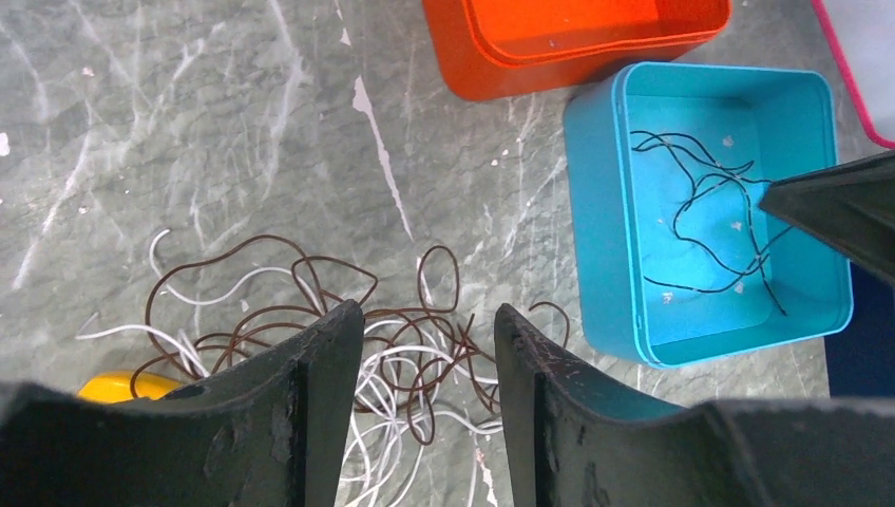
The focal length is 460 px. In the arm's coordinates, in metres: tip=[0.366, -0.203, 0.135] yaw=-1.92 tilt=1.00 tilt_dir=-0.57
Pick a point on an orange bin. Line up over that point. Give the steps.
Orange bin: pixel (538, 31)
Going straight down, the gripper lands at: (368, 301)
Error right in the picture: about 0.110 m
Error up in the picture: about 0.183 m
Picture right, in the arm's axes = (cos(yaw), sin(yaw)) = (cos(-1.92), sin(-1.92)) = (-0.342, -0.940)
Picture up, in the arm's axes = (-sin(yaw), cos(yaw)) = (0.940, -0.342)
Move = error right * picture right + error up * picture up = 0.110 * (-0.342, -0.940) + 0.183 * (0.940, -0.342) = (0.134, -0.166) m
New position = tip + move = (0.366, -0.203) + (0.134, -0.166) = (0.500, -0.369) m
Length of the move = sqrt(0.134^2 + (-0.166)^2) = 0.213 m
Lined up before the move (within 0.02 m)? 0.213 >= 0.02, so no
